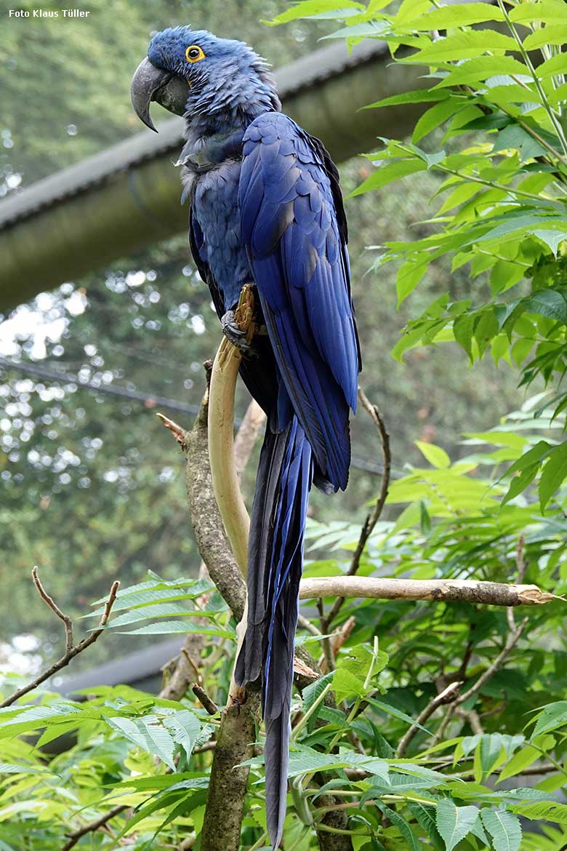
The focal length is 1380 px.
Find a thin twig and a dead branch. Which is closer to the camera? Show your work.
Thin twig: pixel (377, 505), depth ≈ 162.7 cm
Dead branch: pixel (226, 436), depth ≈ 147.7 cm
Comparison: 147.7 < 162.7
Answer: dead branch
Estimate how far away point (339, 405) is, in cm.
161.6
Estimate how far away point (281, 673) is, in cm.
136.6
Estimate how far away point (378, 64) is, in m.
1.996
